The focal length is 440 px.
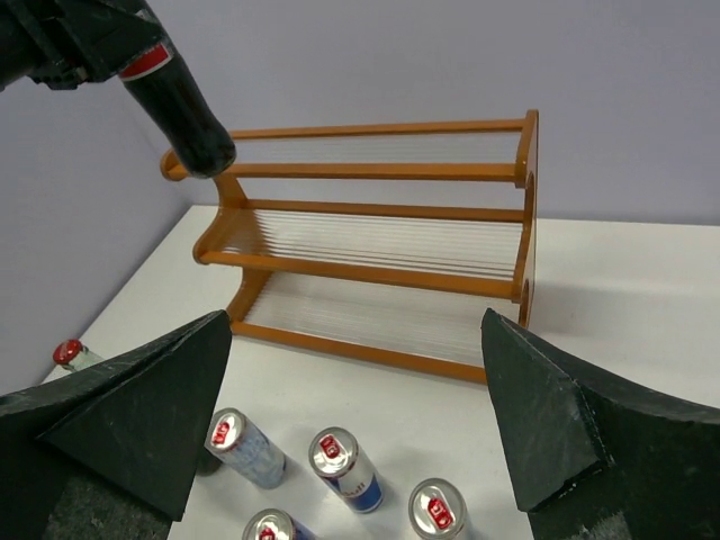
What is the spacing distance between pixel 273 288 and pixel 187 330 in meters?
0.718

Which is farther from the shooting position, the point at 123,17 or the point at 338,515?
the point at 338,515

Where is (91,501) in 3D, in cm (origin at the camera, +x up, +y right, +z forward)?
(-4.2, -5.0, 7.8)

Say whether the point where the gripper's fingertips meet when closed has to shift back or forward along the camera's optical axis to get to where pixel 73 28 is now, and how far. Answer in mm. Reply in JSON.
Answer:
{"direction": "forward", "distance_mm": 193}

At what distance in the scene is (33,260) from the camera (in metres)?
0.800

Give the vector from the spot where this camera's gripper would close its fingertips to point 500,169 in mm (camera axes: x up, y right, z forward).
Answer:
(116, 134, 286)

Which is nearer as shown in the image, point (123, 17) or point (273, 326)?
point (123, 17)

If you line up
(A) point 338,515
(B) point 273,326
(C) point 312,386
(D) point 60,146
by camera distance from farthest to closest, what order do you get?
(D) point 60,146 → (B) point 273,326 → (C) point 312,386 → (A) point 338,515

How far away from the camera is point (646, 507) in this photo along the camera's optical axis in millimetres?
63

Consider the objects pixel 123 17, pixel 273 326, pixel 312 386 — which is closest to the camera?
pixel 123 17

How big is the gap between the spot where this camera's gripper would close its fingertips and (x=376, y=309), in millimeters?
585

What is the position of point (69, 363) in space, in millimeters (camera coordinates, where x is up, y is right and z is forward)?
(-94, -295, 430)

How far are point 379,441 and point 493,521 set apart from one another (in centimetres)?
16.5

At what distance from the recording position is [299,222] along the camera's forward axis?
2.437 feet

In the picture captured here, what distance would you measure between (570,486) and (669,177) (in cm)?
73.1

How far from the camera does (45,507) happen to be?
0.070 metres

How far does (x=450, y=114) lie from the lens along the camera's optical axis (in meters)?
0.702

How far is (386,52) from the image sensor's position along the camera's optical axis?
2.161 feet

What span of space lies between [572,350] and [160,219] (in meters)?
0.926

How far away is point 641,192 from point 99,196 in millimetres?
1012

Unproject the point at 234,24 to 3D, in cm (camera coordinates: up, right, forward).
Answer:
(39.2, -21.6, 70.5)

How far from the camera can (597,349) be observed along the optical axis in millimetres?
591

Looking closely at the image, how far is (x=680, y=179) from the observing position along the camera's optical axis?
65.6cm

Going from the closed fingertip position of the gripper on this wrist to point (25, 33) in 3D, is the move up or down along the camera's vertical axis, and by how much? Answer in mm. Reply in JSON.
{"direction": "up", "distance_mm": 195}

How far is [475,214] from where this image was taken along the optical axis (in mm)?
596

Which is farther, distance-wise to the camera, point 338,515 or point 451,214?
point 451,214

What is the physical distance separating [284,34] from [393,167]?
0.367 m
